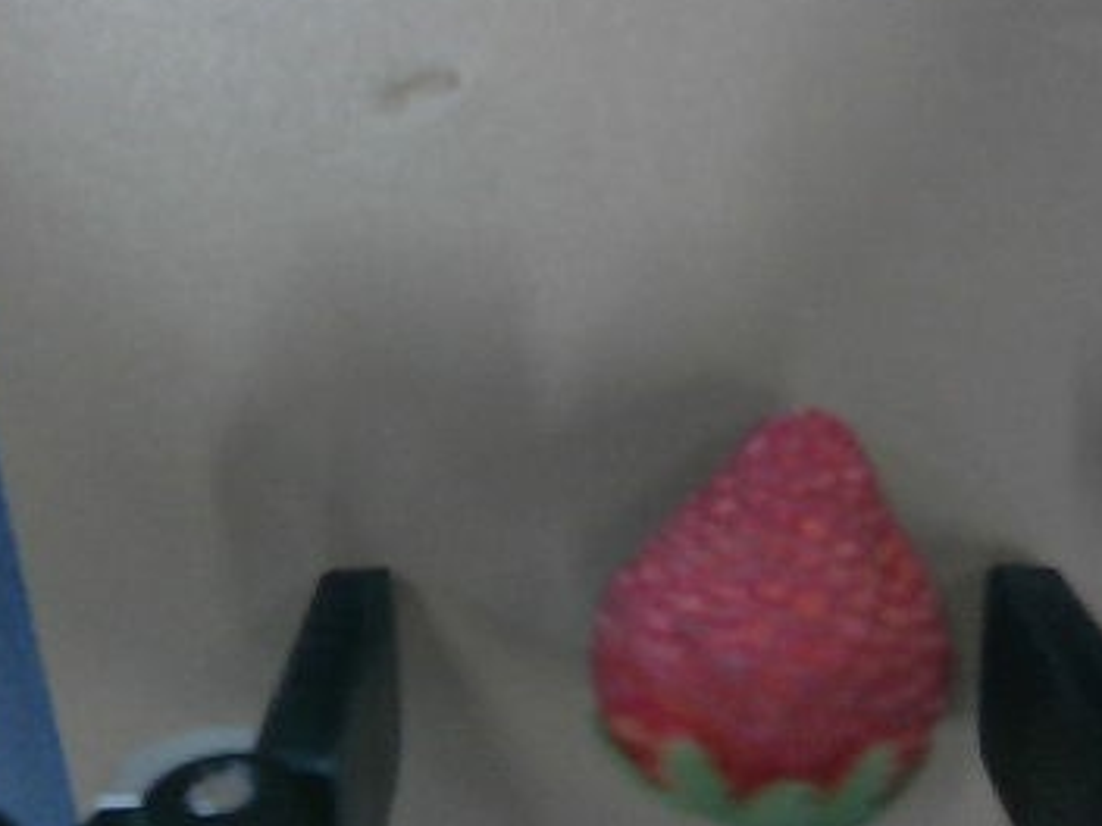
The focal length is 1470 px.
**Question:** Let's figure out how wide the strawberry at (771,639) is. Tell me briefly.
**Answer:** 3.1 cm

**Question:** How far back from the lens is the strawberry at (771,639)? Tell me briefly.
**Answer:** About 13.0 cm from the camera.

